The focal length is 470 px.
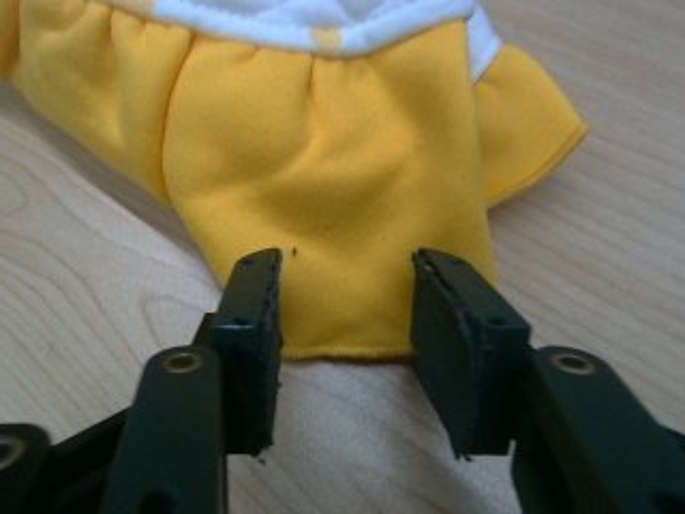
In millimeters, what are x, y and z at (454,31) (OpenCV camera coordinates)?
(22, -45, 95)

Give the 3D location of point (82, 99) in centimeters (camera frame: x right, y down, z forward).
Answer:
(-7.1, -4.3, 12.0)

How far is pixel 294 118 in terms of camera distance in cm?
9.8

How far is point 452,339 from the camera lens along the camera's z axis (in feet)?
0.26

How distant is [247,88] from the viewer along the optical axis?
0.348 feet

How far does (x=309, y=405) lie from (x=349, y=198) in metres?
0.05

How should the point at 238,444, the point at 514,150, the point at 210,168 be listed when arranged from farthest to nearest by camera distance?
1. the point at 514,150
2. the point at 210,168
3. the point at 238,444

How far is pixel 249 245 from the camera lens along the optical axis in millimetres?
96

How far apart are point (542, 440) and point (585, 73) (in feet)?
0.46

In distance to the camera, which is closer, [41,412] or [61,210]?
[41,412]

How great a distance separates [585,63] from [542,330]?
0.336 ft

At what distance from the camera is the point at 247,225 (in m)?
0.10

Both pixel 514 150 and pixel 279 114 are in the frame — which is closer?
pixel 279 114

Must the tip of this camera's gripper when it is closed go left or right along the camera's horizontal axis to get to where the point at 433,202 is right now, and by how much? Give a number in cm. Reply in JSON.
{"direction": "right", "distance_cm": 1.8}

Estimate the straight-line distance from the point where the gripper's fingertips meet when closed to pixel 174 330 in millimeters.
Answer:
44

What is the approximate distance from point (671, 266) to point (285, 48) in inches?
4.48

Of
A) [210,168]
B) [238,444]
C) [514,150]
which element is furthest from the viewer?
[514,150]

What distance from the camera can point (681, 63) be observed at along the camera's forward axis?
0.544 ft

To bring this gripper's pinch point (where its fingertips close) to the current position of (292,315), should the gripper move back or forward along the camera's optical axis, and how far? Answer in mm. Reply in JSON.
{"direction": "back", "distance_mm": 18}

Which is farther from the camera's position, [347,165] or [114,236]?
[114,236]

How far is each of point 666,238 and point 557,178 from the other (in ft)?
0.10

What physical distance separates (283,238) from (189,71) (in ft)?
0.16

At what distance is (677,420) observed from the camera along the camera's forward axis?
10.9cm

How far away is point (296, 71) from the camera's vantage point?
10.6 centimetres

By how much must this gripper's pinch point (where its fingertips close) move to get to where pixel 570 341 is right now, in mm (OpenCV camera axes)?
(55, 12, 5)

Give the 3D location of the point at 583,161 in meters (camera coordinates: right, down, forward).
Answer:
(0.072, -0.029, 0.145)

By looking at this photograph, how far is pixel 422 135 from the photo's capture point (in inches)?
3.73
